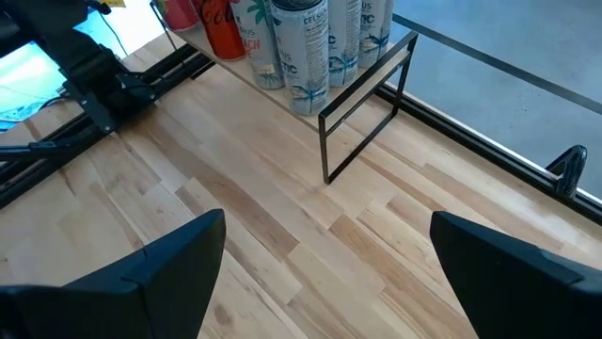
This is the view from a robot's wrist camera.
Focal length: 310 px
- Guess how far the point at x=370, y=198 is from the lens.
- 20.0 inches.
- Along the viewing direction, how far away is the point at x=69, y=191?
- 22.2 inches.
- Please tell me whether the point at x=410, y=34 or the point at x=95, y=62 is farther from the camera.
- The point at x=95, y=62.
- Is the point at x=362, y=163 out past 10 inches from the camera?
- Yep.
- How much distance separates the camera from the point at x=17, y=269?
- 19.5 inches.
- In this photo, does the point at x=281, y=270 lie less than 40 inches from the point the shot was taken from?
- Yep.
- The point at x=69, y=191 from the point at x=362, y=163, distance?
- 21.5 inches.
